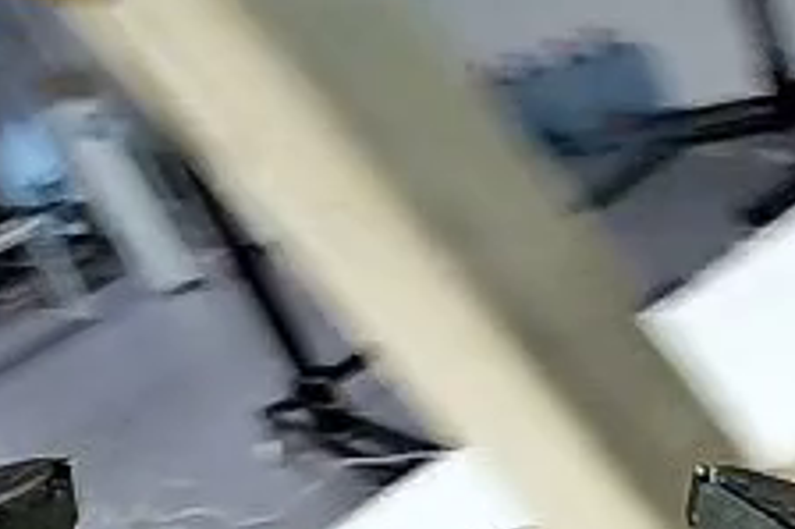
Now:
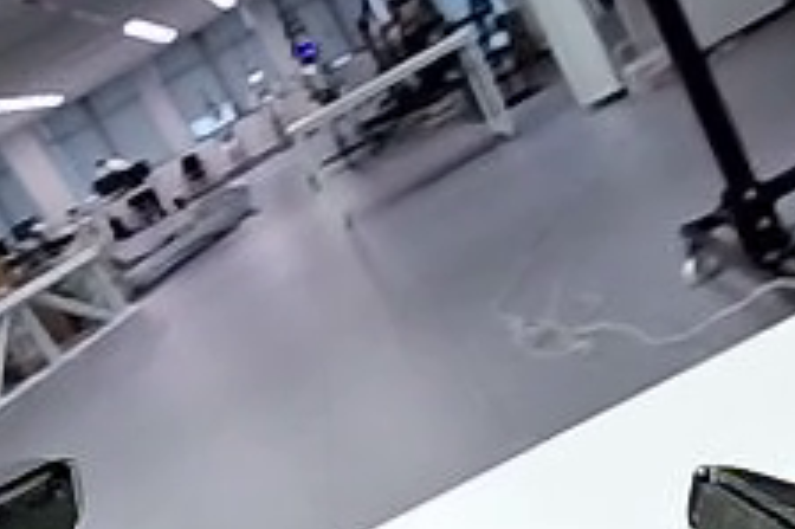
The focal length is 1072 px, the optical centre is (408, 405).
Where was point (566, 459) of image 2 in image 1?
out of view
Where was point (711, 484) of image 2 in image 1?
on the gripper
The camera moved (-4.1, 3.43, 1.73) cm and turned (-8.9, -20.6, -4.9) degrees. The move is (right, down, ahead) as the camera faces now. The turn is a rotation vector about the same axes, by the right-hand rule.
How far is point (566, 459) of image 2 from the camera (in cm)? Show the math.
In image 1: out of view, so can't triangulate
Depth ≈ 50.9 cm
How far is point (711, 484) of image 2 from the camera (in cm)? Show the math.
In image 1: it moves with the camera, so can't triangulate
Depth ≈ 9.8 cm
